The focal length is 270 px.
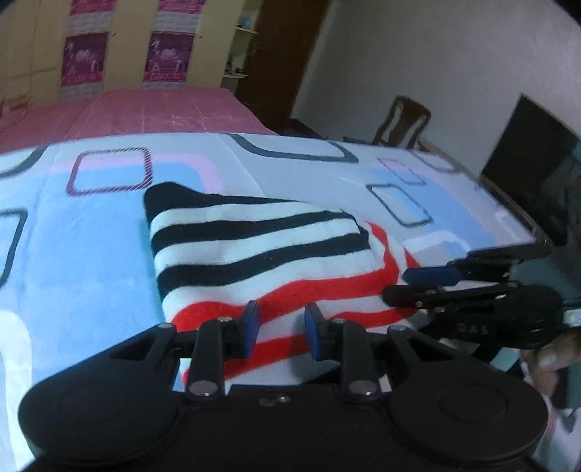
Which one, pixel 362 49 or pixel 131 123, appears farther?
pixel 362 49

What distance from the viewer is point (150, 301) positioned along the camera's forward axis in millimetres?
169

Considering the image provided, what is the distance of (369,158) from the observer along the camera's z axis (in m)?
0.53

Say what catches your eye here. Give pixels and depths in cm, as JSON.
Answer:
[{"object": "striped sweater", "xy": [261, 251], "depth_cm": 20.7}, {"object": "pink bed", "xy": [145, 113], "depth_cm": 98.9}]

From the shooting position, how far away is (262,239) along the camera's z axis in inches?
8.44

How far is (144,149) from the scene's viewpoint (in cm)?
31.4

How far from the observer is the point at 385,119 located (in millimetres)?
2015

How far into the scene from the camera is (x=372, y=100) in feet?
6.92

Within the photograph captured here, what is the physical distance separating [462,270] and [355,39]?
9.333ft

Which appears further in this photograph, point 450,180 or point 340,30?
point 340,30

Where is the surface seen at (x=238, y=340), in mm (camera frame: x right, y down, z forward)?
(-18, 38, 102)

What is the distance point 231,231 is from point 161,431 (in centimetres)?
17.7

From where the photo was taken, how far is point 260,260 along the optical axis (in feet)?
0.66

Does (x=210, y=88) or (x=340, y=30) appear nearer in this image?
(x=210, y=88)

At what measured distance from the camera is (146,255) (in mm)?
196

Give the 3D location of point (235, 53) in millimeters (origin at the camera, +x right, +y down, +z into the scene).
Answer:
(-455, -1820, 2061)

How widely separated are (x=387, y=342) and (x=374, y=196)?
34.0 centimetres

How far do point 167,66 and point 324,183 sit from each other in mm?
2061
